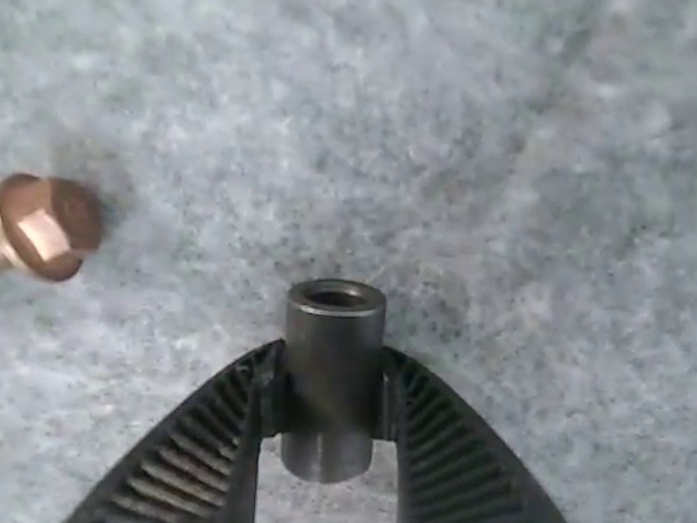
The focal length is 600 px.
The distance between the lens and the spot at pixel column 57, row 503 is 0.139 m.
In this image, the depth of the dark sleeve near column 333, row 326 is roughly 0.106 m.
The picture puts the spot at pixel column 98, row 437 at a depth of 0.134 m.
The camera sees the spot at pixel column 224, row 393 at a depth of 0.108 m.
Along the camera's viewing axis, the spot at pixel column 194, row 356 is 0.128 m out.
